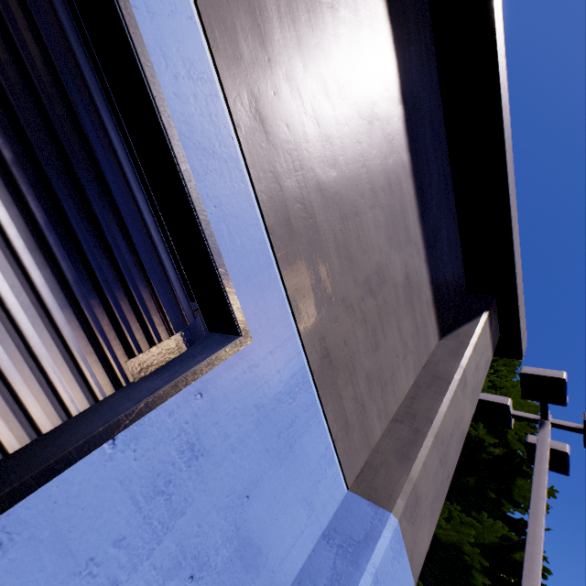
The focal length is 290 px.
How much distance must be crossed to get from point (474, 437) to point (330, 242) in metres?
6.04

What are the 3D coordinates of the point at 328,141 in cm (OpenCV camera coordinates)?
(33, -144, 278)

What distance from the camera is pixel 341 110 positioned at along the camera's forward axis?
116 inches

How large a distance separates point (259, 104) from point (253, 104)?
0.07 metres

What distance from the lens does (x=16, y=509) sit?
1198mm

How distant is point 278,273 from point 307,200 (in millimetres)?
726

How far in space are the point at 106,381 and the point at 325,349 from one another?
5.56 feet

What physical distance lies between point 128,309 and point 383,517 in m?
2.73

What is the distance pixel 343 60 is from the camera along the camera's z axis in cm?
299

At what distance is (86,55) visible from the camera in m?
1.79

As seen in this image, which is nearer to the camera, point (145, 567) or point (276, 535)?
point (145, 567)

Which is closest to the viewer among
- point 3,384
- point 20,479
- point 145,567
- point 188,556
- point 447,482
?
point 20,479

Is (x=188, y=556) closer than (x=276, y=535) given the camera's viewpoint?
Yes

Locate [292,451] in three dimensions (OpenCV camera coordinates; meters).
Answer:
(0.00, 1.28, 2.36)

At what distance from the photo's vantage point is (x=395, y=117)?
12.6 ft

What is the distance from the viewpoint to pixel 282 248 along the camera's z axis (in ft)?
7.60

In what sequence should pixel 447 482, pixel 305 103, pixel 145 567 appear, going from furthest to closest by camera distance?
pixel 447 482 → pixel 305 103 → pixel 145 567

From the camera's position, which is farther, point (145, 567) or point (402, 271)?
point (402, 271)

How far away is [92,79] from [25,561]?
8.15ft

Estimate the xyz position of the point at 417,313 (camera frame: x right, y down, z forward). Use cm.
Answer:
(182, 30, 428)

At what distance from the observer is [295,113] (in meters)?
2.45

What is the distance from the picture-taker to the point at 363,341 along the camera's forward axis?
3.16 meters

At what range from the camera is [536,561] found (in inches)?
161
